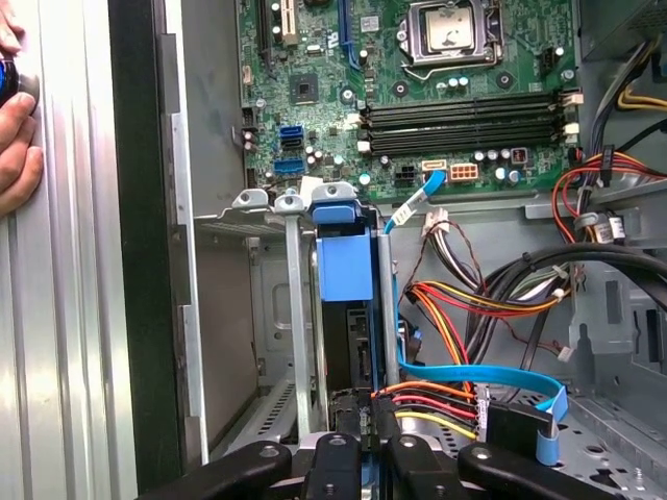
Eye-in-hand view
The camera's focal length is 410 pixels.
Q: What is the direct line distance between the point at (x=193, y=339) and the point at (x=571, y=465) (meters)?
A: approximately 0.193 meters
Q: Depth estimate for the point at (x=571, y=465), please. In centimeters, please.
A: approximately 20.4 centimeters
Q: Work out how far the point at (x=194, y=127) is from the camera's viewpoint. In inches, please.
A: approximately 9.4 inches
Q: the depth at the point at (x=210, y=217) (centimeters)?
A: approximately 17.4 centimeters
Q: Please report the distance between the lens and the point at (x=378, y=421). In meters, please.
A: approximately 0.138 meters
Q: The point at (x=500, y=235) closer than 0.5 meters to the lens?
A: yes
